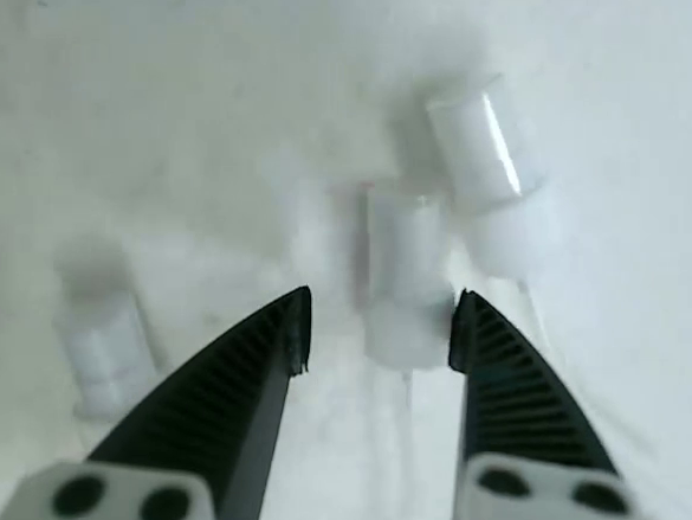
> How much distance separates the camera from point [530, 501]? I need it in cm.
7.3 cm
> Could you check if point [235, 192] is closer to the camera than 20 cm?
yep
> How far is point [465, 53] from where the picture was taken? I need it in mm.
131 mm
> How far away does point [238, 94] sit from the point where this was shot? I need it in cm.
12.9 cm
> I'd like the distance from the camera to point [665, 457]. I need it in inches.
7.1 in
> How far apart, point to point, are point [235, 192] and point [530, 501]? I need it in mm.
99 mm
